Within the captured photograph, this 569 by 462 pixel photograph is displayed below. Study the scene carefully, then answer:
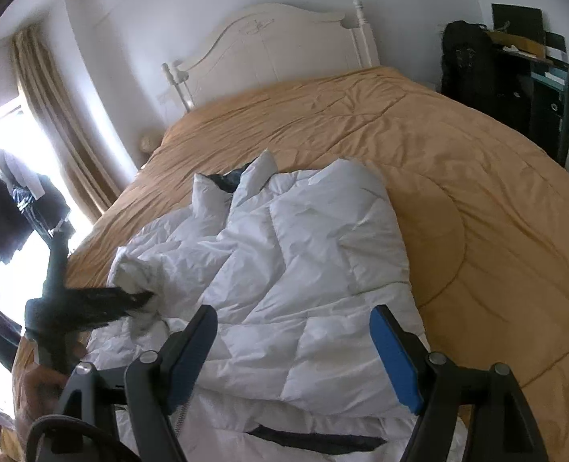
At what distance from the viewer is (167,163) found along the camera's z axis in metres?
0.997

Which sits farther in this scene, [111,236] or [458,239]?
[111,236]

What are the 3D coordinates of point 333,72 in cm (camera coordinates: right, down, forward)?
(32.3, -110.2, 142.0)

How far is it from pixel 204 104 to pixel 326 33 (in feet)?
3.331

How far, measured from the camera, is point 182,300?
1.009 ft

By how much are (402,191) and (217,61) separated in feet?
5.498

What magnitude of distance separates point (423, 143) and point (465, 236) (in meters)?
0.280

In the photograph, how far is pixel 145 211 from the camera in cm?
66.4

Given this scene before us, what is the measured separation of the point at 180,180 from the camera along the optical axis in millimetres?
749

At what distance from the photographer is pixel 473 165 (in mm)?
335

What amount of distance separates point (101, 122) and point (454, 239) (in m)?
2.206

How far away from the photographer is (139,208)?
70.8 centimetres

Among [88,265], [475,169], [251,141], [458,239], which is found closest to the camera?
[458,239]

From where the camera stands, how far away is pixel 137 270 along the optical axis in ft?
1.075

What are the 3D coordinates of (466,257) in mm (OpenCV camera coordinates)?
(210, 28, 227)

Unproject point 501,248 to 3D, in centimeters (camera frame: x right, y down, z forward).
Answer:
(26.1, 1.6, 21.0)

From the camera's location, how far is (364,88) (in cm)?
95.0

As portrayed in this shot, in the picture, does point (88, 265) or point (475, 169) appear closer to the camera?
point (475, 169)

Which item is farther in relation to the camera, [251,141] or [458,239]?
[251,141]

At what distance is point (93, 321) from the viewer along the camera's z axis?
261 millimetres

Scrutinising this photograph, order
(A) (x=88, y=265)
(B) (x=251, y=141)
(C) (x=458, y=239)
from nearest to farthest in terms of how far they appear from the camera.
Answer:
(C) (x=458, y=239), (A) (x=88, y=265), (B) (x=251, y=141)

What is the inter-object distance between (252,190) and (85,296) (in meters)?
0.322

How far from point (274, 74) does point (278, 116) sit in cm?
79.8
